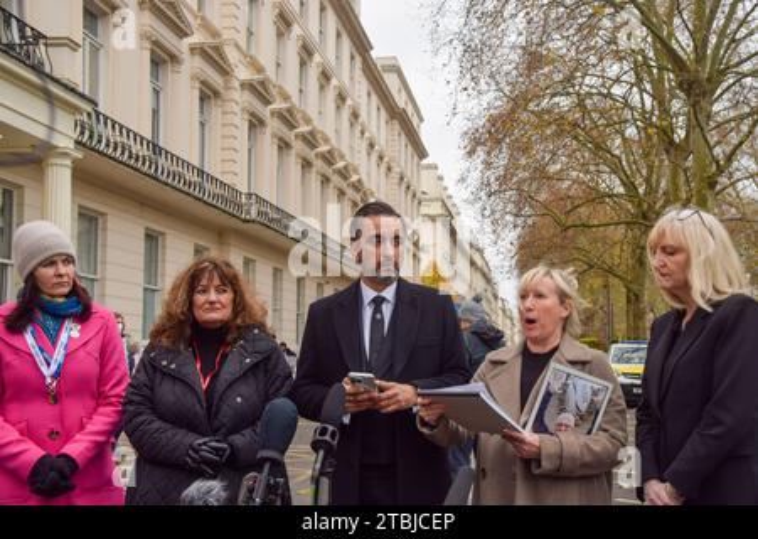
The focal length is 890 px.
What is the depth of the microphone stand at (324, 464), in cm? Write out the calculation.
Edges: (327, 423), (315, 505)
Real size ≈ 24.3 cm
Apparent size = √((327 - 315)² + (505 - 423)²) = 83 px
Depth = focal length × real size / apparent size = 890 × 24.3 / 83 = 260.6 cm
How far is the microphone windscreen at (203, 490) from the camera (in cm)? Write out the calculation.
Edges: (181, 494), (228, 494)
Real size ≈ 16.0 cm
Apparent size = 228 - 181 = 47 px
Depth = focal length × real size / apparent size = 890 × 16.0 / 47 = 303.0 cm
